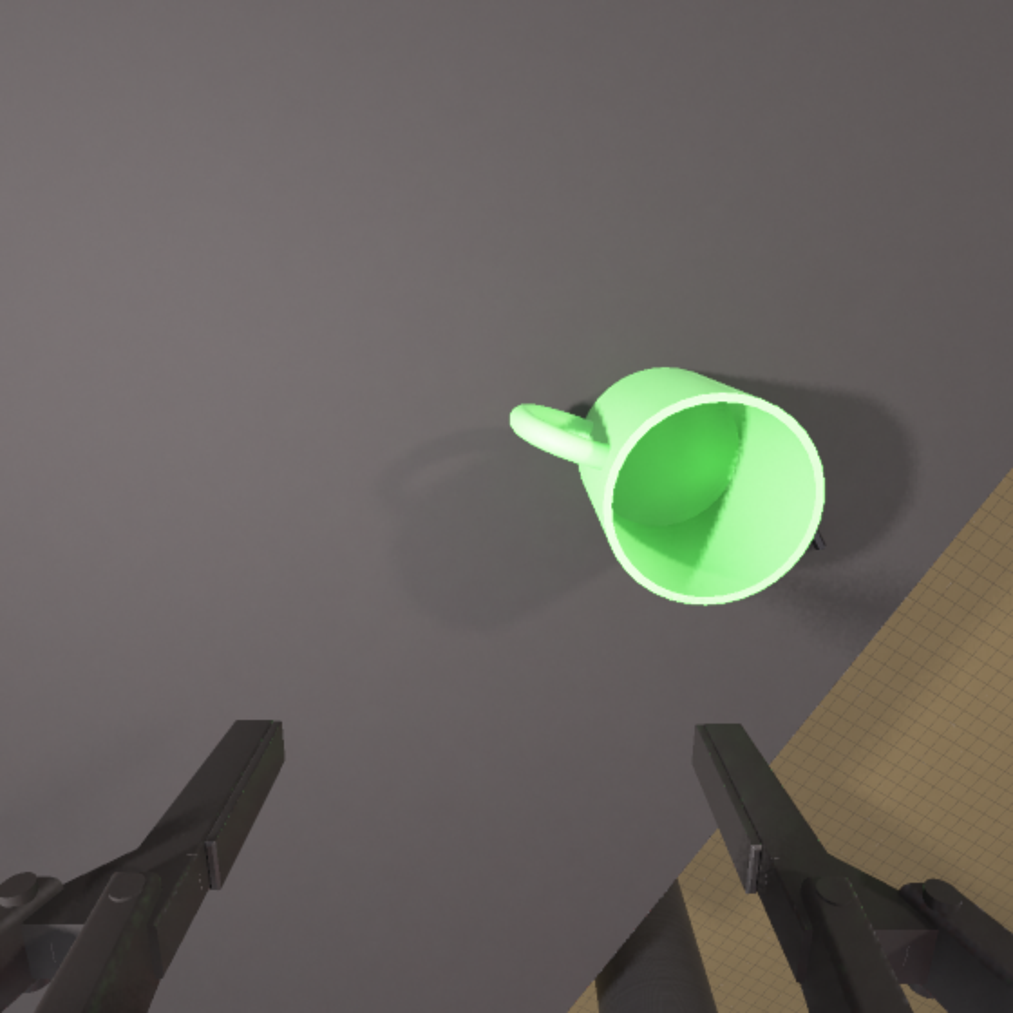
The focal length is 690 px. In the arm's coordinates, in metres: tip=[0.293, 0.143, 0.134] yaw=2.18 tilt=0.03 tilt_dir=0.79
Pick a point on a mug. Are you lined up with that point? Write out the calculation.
Mug: at (690, 482)
Where the gripper would land: (496, 485)
Error right in the picture ≈ 0.092 m
Error up in the picture ≈ 0.004 m
Picture right, in the arm's axes = (cos(yaw), sin(yaw)) = (cos(2.18), sin(2.18)) = (-0.572, 0.820)
Picture up, in the arm's axes = (-sin(yaw), cos(yaw)) = (-0.820, -0.572)
Move = error right * picture right + error up * picture up = 0.092 * (-0.572, 0.820) + 0.004 * (-0.820, -0.572) = (-0.056, 0.073) m
Target = tip + move = (0.293, 0.143) + (-0.056, 0.073) = (0.237, 0.216) m
Distance to move = sqrt((-0.056)^2 + 0.073^2) = 0.092 m
Lined up (within 0.02 m)? 0.092 >= 0.02, so no
